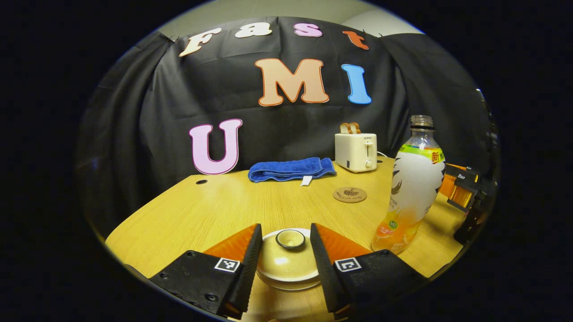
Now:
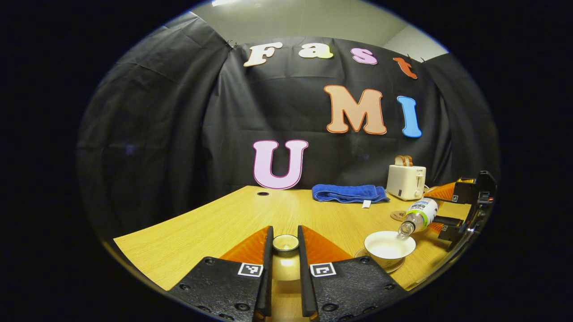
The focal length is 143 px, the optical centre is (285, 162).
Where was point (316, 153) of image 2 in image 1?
[252, 129]
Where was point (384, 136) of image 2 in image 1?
[327, 104]
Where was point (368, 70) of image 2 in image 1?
[310, 42]
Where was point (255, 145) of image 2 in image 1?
[191, 132]
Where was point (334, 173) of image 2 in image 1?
[275, 149]
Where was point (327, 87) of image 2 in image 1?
[259, 62]
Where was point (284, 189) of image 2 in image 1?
[223, 173]
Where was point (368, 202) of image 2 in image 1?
[308, 178]
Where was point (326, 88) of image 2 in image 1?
[257, 63]
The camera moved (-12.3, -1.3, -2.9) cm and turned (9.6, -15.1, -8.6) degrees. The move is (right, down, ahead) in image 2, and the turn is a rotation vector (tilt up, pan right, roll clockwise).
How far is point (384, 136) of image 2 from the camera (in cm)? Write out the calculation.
In image 1: (327, 104)
Lens distortion: too large to triangulate
Estimated depth ≈ 61.7 cm
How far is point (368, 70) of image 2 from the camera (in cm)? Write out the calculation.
In image 1: (310, 42)
Lens distortion: too large to triangulate
Estimated depth ≈ 60.9 cm
